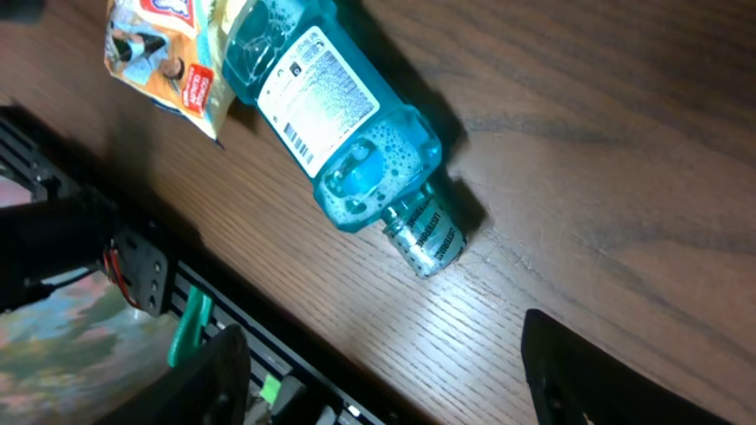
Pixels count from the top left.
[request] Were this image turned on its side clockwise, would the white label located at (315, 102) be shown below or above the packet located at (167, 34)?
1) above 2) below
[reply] 2) below
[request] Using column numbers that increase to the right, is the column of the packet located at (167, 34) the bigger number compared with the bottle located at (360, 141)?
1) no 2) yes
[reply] 1) no
